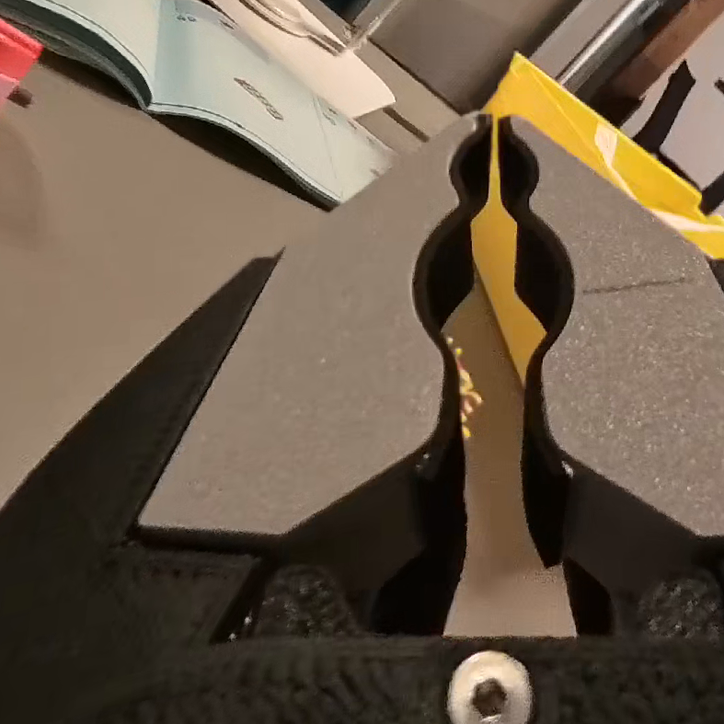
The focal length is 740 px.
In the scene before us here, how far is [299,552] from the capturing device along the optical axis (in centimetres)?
7.2

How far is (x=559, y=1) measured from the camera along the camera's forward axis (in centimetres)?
380.7

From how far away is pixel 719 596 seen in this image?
0.062 metres

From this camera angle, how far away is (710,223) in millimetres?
520

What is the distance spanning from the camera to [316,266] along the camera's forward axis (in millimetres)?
98

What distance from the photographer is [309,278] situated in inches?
3.78
